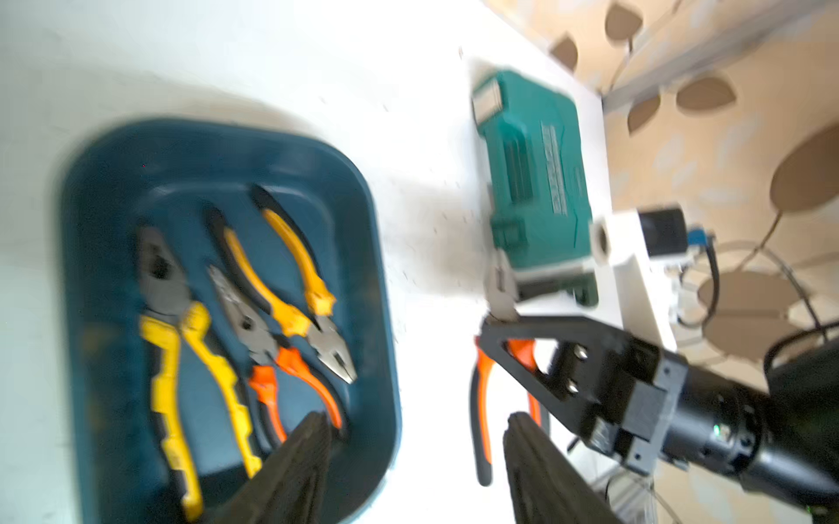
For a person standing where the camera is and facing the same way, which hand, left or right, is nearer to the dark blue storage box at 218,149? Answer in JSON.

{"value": "left"}

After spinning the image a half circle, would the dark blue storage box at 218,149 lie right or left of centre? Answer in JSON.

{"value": "right"}

